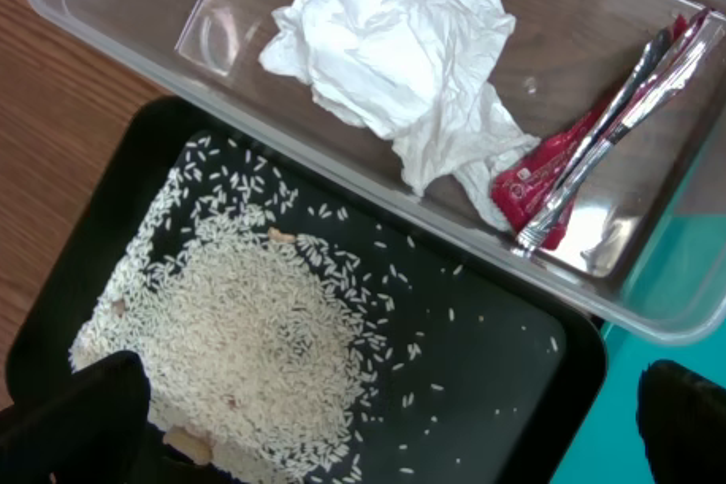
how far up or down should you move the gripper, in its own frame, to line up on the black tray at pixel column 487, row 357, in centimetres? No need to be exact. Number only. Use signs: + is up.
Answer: -13
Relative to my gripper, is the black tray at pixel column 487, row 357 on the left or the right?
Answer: right
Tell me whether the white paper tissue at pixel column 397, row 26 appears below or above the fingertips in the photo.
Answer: Above
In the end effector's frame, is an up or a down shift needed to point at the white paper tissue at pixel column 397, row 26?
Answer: up
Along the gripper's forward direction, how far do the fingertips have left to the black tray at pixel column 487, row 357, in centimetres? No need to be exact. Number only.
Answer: 14
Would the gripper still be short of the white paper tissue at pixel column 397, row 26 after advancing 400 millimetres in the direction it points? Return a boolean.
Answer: False
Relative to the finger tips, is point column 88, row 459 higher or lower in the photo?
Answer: Lower
